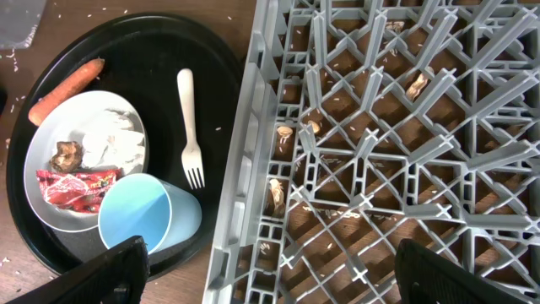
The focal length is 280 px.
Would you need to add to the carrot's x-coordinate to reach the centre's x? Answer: yes
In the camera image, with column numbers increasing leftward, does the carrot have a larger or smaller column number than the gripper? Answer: larger
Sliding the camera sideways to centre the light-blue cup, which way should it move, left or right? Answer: left
